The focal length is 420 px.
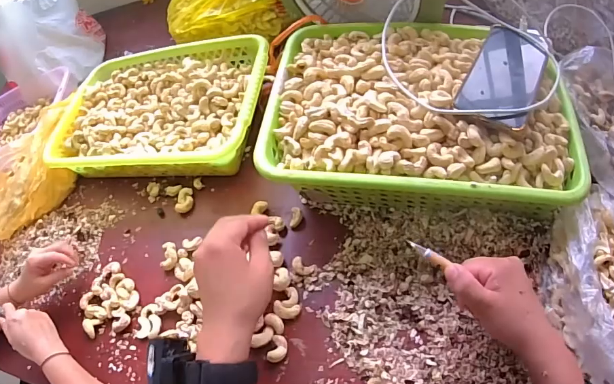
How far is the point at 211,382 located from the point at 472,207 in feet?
0.998

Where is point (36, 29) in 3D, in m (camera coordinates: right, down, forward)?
(-0.547, -0.376, 0.711)

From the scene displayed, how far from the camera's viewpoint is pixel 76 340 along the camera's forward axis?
1.419 ft

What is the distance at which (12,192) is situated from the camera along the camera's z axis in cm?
57.2

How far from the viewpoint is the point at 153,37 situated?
85.2 cm

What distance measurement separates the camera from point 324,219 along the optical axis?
482mm

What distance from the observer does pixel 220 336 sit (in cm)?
31.7

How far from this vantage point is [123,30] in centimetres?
87.5

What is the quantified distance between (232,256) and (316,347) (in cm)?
13.7

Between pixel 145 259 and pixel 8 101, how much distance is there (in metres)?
0.640

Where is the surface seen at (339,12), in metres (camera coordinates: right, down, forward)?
(0.062, -0.285, 0.623)

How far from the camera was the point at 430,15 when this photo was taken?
0.513 metres

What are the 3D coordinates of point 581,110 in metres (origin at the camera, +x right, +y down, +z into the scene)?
(0.329, -0.107, 0.410)

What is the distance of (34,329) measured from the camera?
37.5 cm

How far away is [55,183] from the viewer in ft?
1.901
